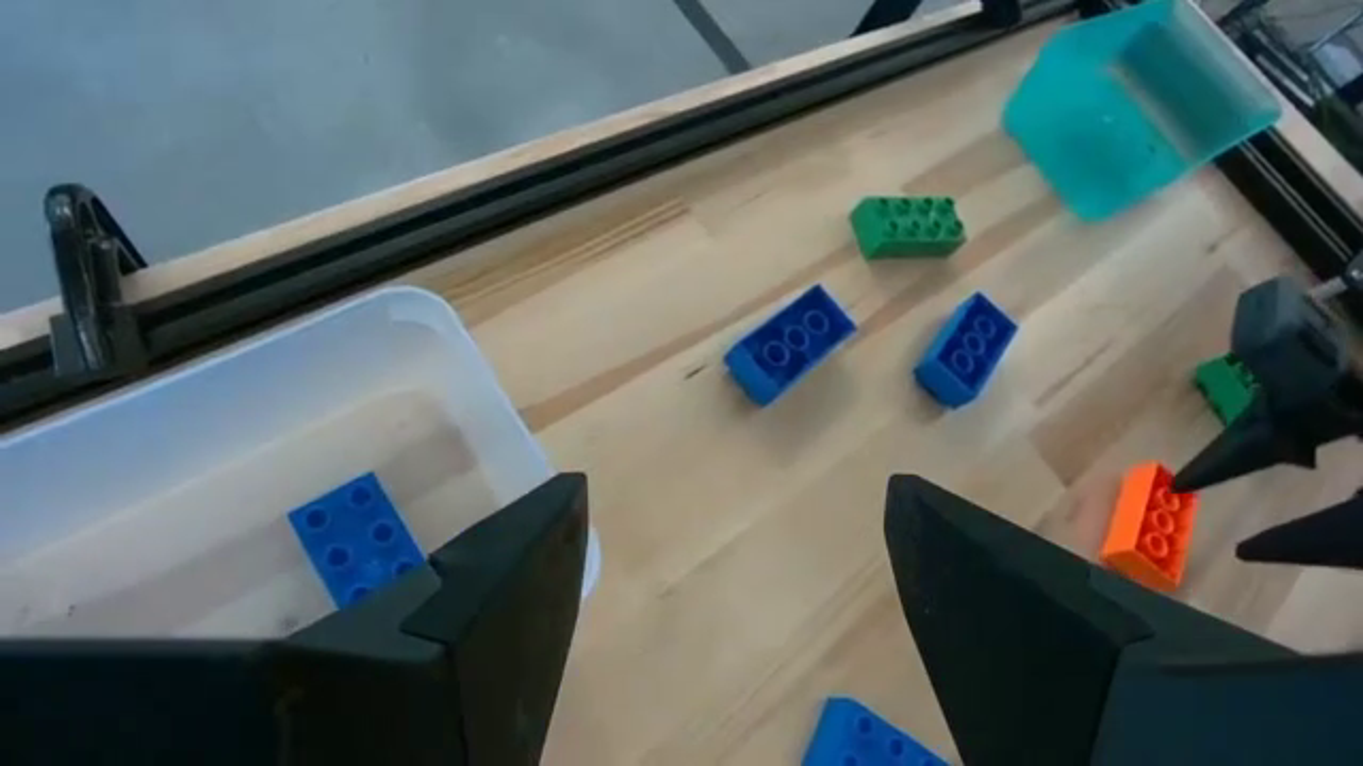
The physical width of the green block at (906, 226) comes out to 3.4 cm.
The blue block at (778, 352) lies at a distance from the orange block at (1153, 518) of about 22.7 cm.
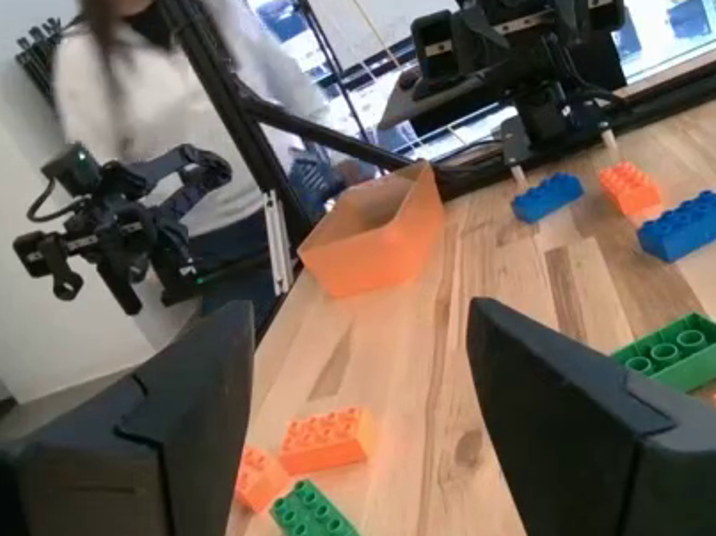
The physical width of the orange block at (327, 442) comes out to 3.4 cm.
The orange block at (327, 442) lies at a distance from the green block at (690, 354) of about 22.6 cm.
